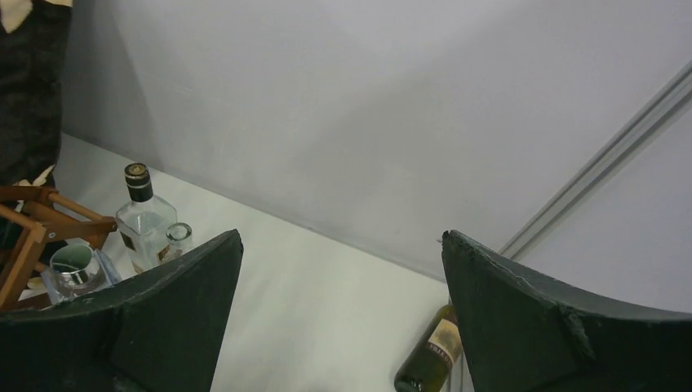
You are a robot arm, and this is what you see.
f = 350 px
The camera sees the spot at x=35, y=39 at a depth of 516 mm.
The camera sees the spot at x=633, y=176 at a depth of 481 mm.
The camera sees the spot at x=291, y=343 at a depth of 634 mm.
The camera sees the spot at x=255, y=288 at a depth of 687 mm.
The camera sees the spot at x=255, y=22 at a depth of 553 mm.
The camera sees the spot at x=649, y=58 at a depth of 445 mm.
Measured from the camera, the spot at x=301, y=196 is 779 mm away.
